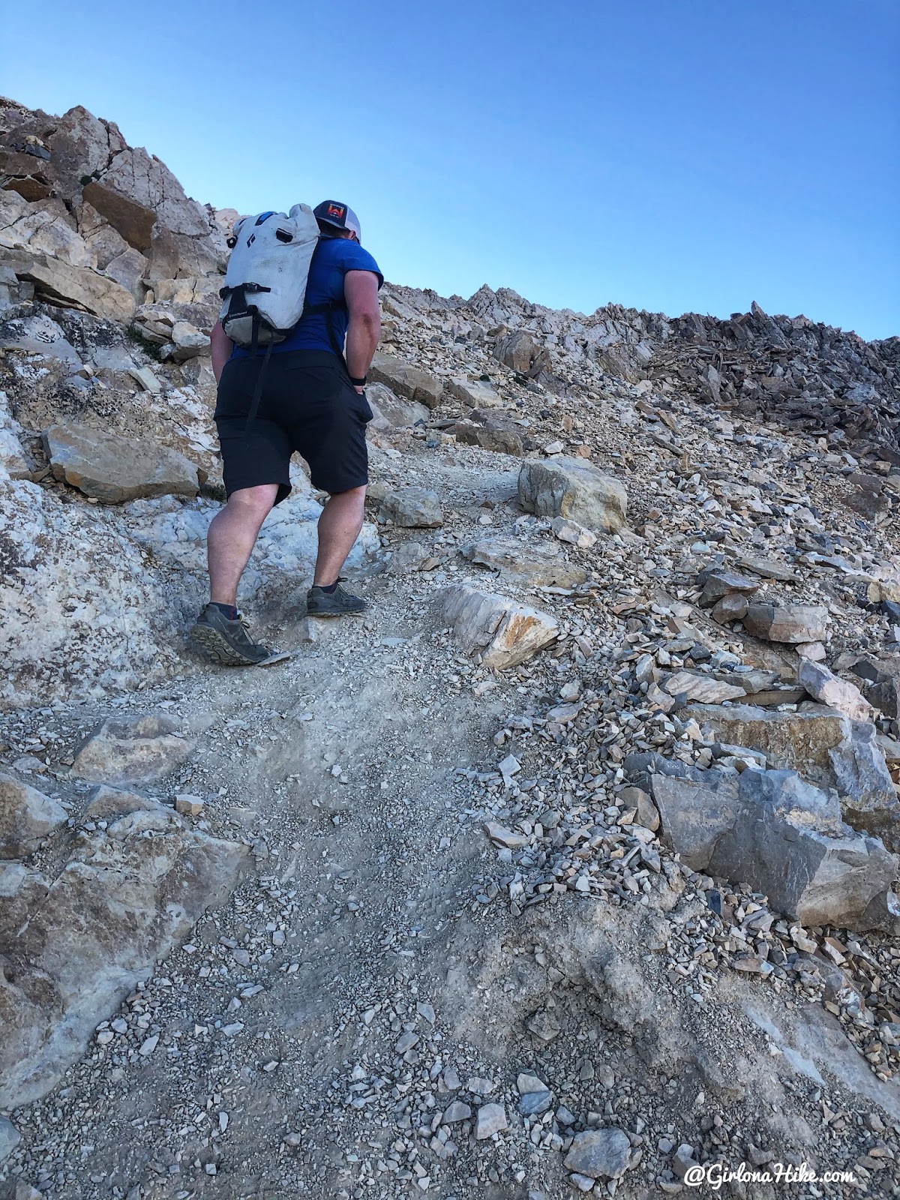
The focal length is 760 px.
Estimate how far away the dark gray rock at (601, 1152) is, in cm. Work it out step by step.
Opposite edges: (567, 1153), (630, 1152)
Actual span ≈ 17.6 cm
Span in pixels = sqrt((630 - 567)^2 + (1153 - 1152)^2) = 63 px
Distance = focal length * actual span / span in pixels = 760 * 17.6 / 63 = 212.3 cm
